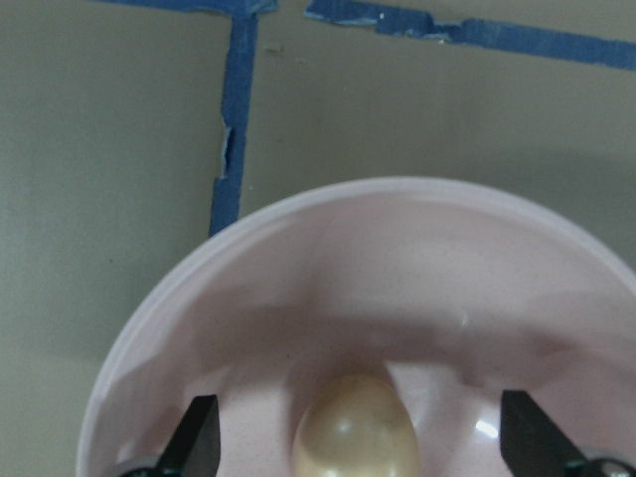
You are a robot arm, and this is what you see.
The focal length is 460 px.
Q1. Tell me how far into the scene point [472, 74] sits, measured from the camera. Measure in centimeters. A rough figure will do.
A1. 17 centimeters from the camera.

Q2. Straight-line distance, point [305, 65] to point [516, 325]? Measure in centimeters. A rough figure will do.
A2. 12 centimeters

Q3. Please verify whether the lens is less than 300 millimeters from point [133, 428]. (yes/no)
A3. yes

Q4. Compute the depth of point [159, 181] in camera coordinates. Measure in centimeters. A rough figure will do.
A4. I'd estimate 17 centimeters.

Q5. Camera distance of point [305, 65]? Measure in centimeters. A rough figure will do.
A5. Point [305, 65] sits about 16 centimeters away.

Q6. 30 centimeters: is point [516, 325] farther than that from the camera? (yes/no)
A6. no

